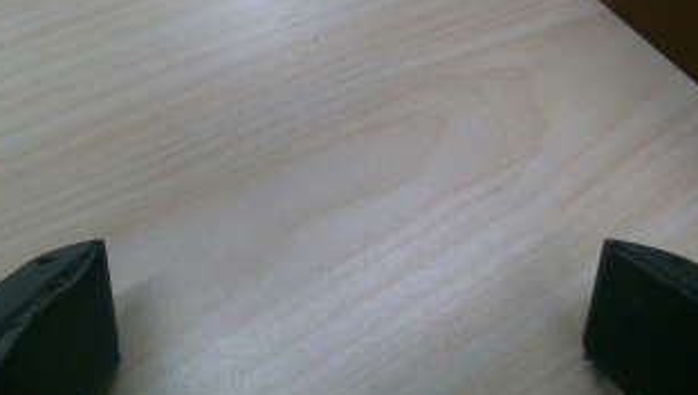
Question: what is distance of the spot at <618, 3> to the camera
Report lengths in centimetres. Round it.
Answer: 15

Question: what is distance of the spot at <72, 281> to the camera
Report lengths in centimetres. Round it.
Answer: 7

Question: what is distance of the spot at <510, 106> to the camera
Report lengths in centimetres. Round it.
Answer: 13

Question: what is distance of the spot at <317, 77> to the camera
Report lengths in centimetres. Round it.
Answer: 13

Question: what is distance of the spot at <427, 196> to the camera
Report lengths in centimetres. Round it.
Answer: 11

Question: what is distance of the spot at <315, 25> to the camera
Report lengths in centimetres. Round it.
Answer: 14

